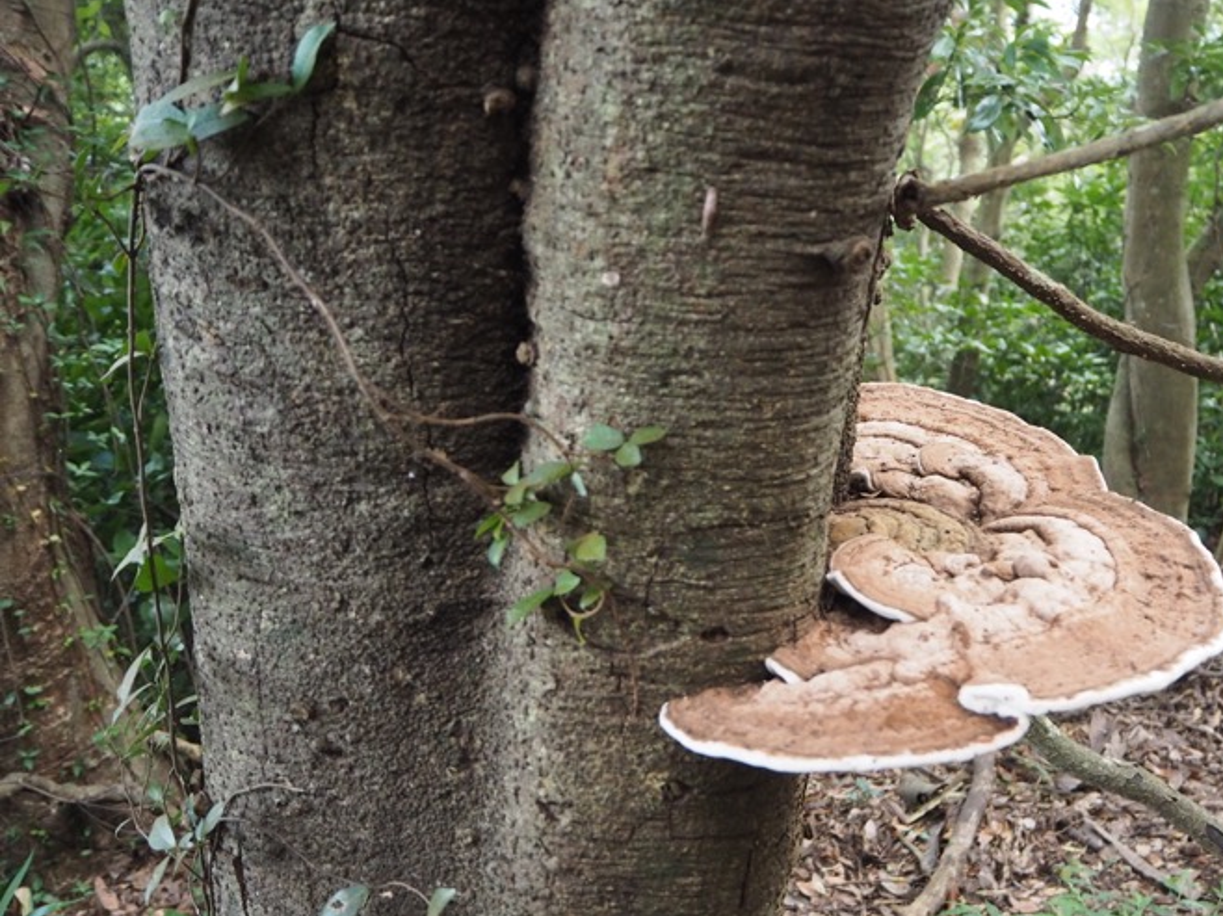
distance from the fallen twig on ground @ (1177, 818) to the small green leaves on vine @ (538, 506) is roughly 115 cm
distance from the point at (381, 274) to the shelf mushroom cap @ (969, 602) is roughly 43 cm
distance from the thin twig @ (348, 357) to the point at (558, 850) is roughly 35 cm
